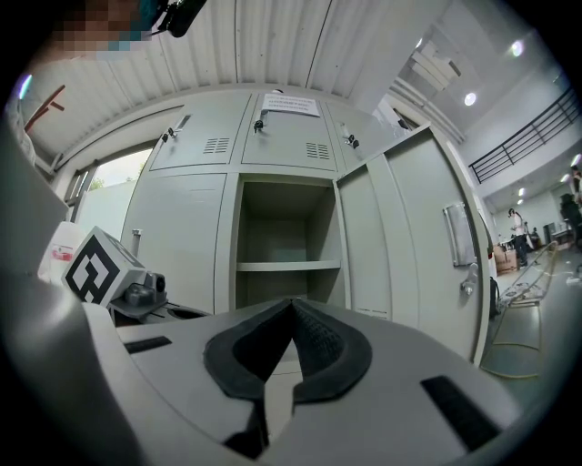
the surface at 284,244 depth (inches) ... 28
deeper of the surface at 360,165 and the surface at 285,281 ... surface at 285,281
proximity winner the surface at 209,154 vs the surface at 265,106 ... surface at 209,154
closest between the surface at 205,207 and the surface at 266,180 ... surface at 205,207
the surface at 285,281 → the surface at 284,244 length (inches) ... 7
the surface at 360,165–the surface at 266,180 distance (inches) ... 9
